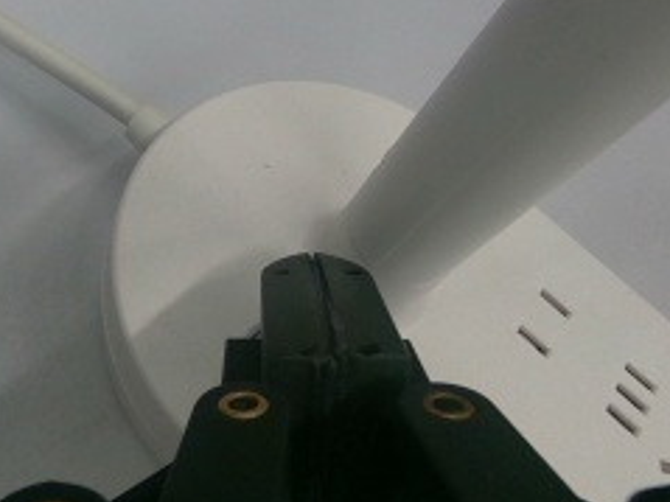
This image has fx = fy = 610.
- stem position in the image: (559, 102)
